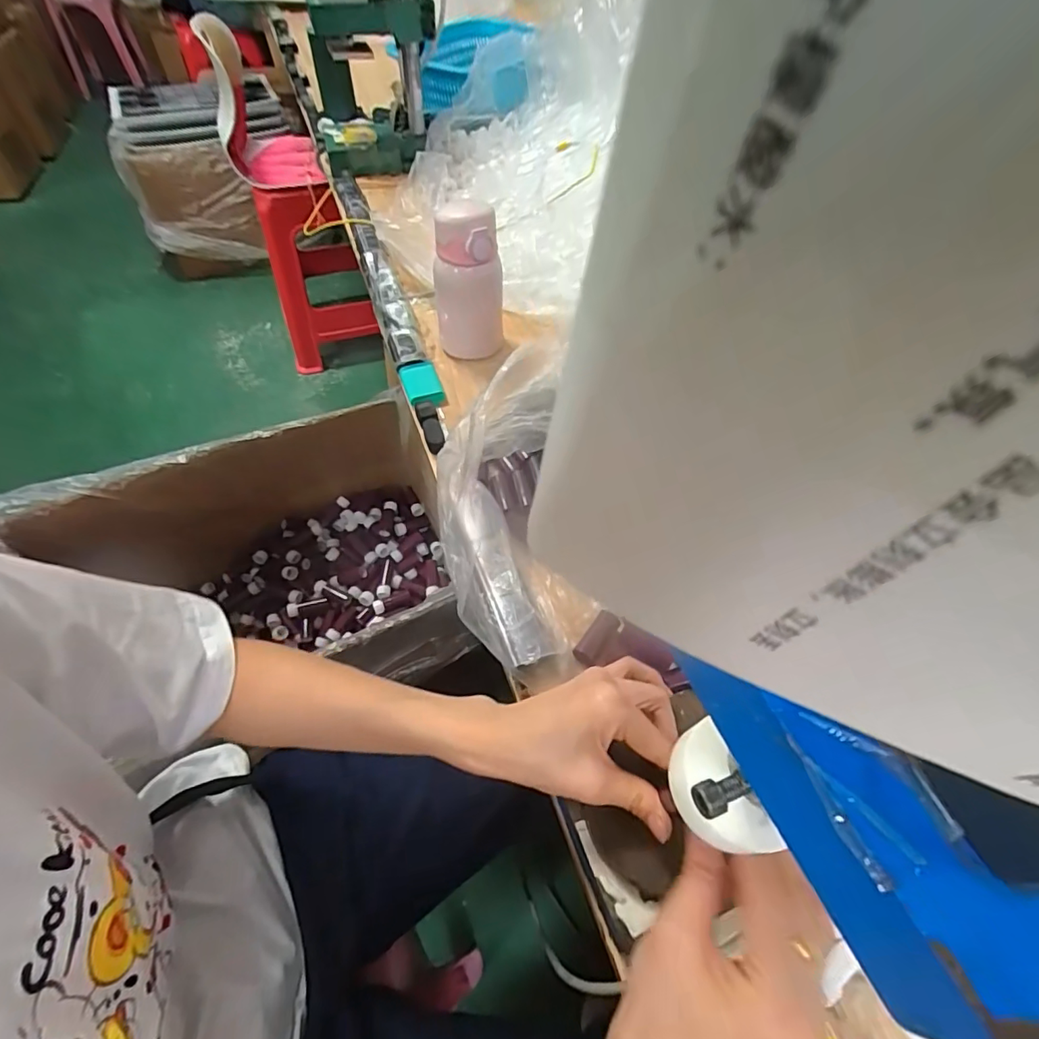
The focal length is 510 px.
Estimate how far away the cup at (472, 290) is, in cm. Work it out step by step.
Edge pixels: (464, 200), (471, 360)
Real span ≈ 18.4 cm
Span in the image = √((471 − 464)² + (360 − 200)²) = 160 px
Distance from the camera = focal length × real span ÷ span in the image = 510 × 18.4 ÷ 160 = 58.6 cm
